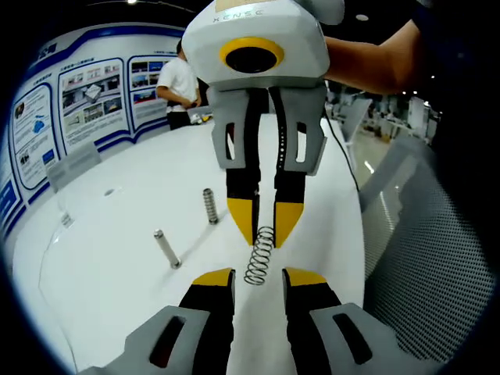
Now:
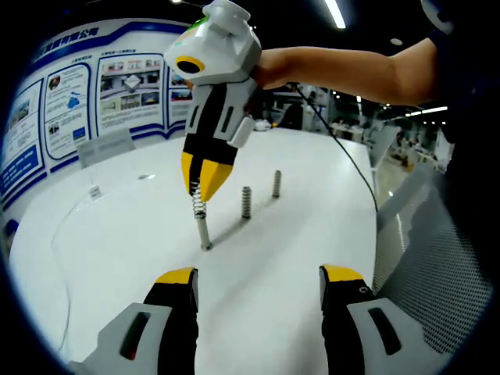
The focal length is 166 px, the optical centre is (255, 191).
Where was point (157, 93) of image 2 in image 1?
[119, 98]
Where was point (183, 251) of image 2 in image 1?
[155, 272]
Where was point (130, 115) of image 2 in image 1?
[95, 126]
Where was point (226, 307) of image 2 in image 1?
hidden
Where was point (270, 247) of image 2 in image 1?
[244, 252]
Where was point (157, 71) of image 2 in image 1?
[117, 76]
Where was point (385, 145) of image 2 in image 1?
[357, 119]
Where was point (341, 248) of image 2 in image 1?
[325, 240]
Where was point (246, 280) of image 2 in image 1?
hidden
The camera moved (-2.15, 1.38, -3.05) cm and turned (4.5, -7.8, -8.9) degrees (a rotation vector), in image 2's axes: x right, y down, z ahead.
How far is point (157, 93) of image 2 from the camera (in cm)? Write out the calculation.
In image 1: (119, 98)
Lens distortion: too large to triangulate
Estimated depth ≈ 156.7 cm
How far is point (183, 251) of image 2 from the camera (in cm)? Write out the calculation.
In image 1: (155, 272)
Lens distortion: too large to triangulate
Estimated depth ≈ 20.5 cm
